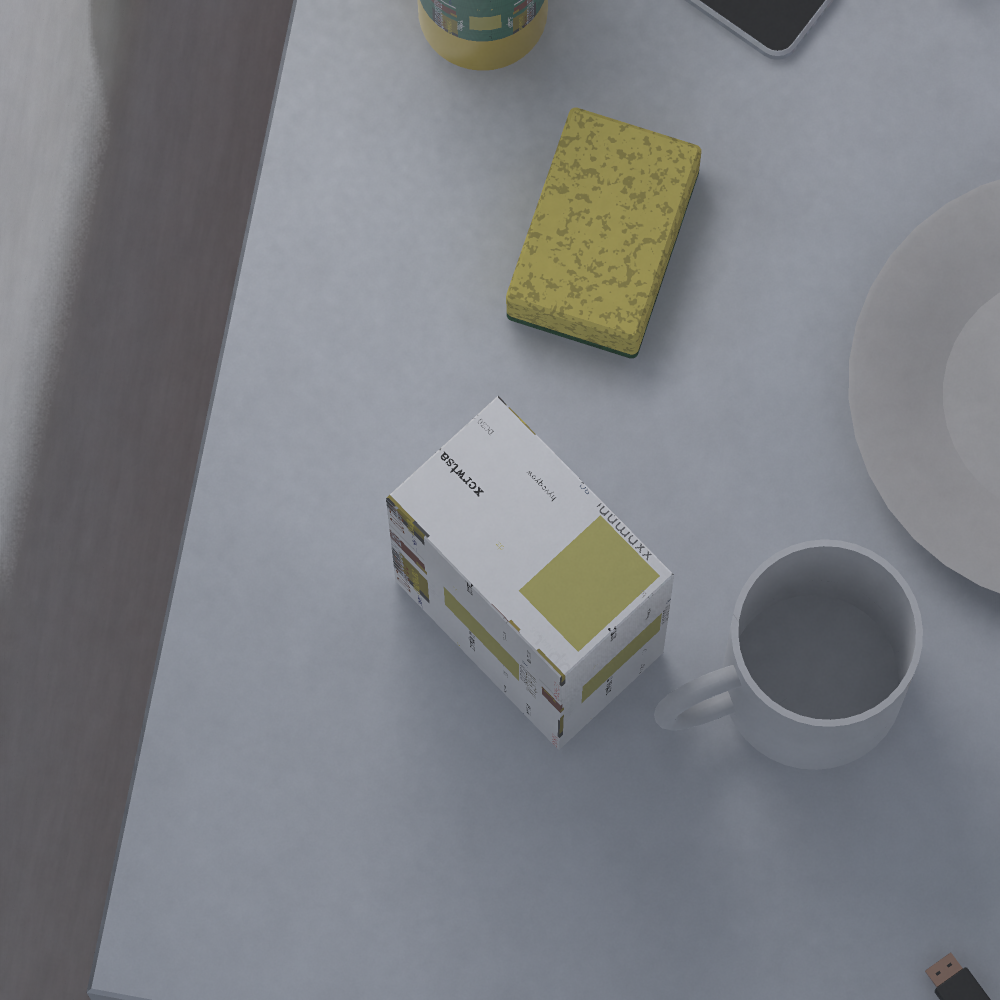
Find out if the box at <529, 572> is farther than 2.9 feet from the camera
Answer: Yes
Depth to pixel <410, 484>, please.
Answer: Approx. 6 feet
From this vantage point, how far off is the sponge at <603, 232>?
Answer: Approx. 7 feet
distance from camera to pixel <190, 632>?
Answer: Approx. 7 feet
